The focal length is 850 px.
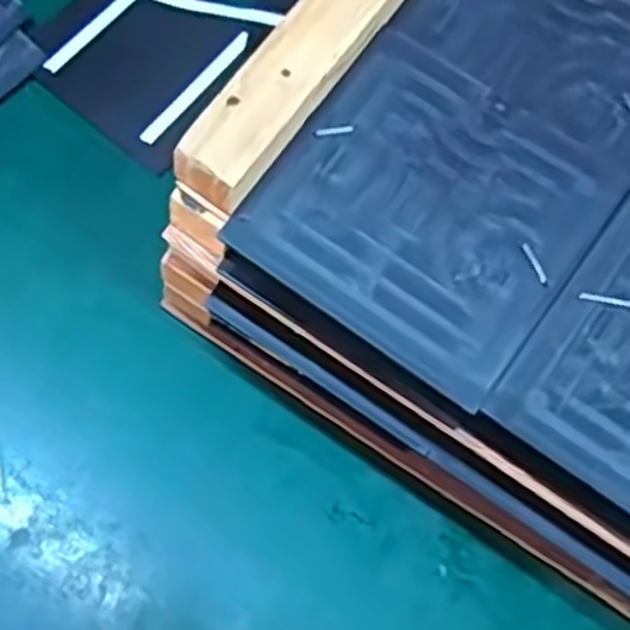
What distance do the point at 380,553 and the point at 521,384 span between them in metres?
0.090

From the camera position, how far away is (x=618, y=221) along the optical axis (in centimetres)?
23.9

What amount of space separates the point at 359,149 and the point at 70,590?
0.162 metres

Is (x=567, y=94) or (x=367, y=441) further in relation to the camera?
(x=367, y=441)

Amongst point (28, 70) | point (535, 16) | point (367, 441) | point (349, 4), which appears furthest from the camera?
point (28, 70)

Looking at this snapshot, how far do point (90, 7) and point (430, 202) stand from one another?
0.617 ft

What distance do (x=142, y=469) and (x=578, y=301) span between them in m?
0.143

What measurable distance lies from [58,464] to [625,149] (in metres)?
0.194

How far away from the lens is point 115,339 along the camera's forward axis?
292 mm

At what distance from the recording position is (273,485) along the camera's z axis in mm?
286

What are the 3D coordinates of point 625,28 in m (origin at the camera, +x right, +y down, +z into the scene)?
(0.084, -0.080, 0.264)

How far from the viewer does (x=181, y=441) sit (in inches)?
11.19

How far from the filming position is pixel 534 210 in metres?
0.237

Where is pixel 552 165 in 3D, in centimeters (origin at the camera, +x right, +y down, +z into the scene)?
(6.1, -3.9, 24.3)

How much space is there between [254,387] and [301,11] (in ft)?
0.410

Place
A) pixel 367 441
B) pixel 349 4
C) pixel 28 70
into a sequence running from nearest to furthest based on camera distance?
pixel 349 4 < pixel 367 441 < pixel 28 70

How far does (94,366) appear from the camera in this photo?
0.287 meters

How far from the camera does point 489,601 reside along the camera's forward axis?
0.937 feet

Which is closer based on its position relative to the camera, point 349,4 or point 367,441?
point 349,4

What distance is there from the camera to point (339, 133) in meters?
0.237

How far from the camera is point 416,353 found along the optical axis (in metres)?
0.225

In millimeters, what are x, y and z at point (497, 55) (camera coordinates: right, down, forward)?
(49, -72, 254)
